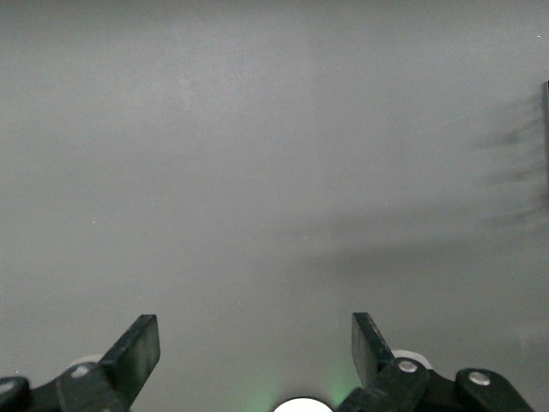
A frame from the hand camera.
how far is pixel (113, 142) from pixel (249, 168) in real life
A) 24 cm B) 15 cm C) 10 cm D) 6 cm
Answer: A
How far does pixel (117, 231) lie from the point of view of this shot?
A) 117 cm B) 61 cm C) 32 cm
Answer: B
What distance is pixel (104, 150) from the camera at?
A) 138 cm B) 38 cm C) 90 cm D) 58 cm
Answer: D
